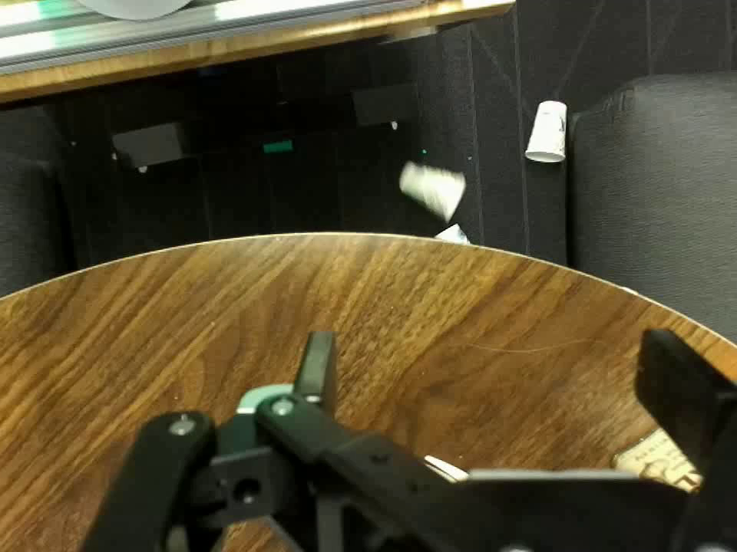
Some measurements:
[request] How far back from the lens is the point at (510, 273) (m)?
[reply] Approximately 0.262 metres
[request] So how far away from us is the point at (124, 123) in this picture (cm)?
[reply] Approximately 125.3 centimetres
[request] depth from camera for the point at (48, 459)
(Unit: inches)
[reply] Approximately 10.6 inches
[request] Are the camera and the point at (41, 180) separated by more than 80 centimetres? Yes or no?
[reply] Yes
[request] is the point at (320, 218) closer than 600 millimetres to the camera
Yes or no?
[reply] No
